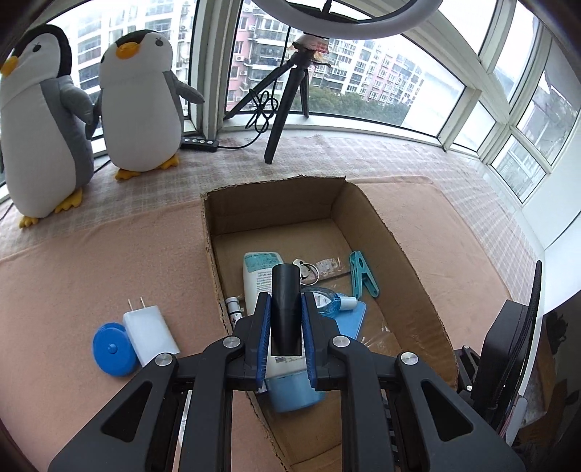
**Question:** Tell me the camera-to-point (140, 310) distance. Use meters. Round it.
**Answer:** approximately 0.15 metres

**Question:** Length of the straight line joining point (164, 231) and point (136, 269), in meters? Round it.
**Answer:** approximately 0.05 metres

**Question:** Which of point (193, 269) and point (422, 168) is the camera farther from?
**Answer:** point (422, 168)

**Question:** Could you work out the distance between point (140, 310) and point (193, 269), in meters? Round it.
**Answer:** approximately 0.07 metres

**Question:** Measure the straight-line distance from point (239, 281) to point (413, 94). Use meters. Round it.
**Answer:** approximately 0.71 metres

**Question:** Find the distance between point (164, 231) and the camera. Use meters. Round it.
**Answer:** approximately 0.22 metres

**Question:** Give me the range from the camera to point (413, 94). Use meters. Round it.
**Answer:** approximately 0.49 metres

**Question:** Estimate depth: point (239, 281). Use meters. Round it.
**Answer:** approximately 0.20 metres

